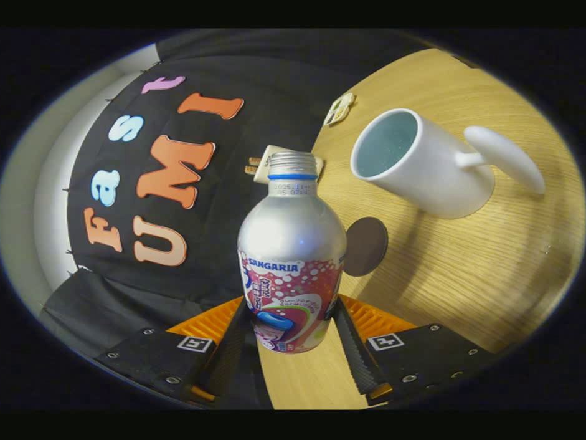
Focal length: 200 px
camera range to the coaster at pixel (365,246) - 204 millimeters
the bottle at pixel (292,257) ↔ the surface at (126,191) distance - 834 millimeters
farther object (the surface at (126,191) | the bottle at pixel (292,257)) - The surface at (126,191)
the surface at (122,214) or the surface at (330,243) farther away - The surface at (122,214)
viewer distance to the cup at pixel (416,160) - 80 millimeters
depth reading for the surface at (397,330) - 78 millimeters
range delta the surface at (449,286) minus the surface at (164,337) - 34 millimeters
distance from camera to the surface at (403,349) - 56 millimeters
